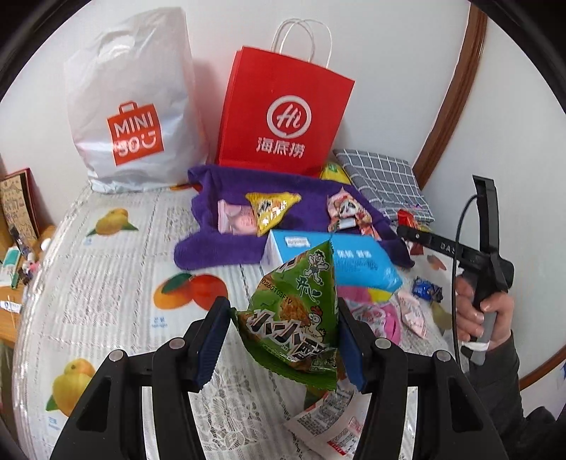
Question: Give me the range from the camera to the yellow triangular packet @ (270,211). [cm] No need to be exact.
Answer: The depth is 27 cm.

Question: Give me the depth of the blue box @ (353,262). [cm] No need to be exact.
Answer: The depth is 23 cm.

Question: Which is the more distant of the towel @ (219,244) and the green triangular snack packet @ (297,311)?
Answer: The towel.

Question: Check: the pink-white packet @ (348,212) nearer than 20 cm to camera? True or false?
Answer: false

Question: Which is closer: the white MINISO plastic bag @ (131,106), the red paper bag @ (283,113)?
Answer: The white MINISO plastic bag is closer to the camera.

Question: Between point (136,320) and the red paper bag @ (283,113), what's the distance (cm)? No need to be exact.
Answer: It's about 38 cm.

